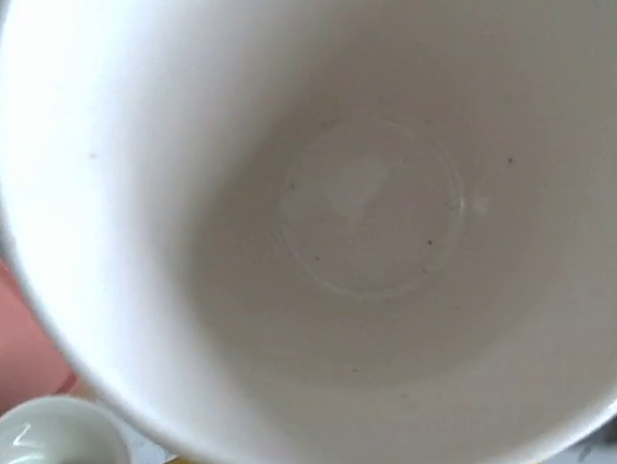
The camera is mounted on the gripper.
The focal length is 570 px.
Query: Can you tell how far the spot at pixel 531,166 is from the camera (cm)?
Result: 10.0
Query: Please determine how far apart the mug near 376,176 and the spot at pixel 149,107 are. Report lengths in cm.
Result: 5.7
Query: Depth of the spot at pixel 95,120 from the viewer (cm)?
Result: 8.1
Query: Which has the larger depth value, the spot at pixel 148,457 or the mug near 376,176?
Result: spot at pixel 148,457
